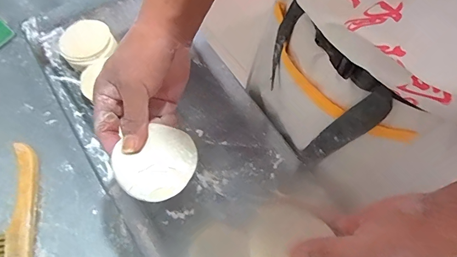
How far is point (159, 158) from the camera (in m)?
0.350
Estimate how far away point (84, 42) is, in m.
0.601
